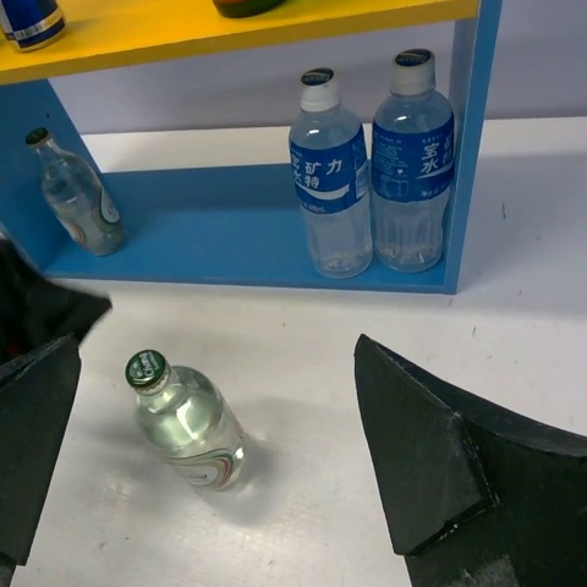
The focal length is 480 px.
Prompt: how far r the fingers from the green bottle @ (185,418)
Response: 184 millimeters

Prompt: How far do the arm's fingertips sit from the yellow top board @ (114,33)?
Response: 322 millimeters

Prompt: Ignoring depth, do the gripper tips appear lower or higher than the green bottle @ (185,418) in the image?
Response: higher

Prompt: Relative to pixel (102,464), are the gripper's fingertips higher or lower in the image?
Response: higher

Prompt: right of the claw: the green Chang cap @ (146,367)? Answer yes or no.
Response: no

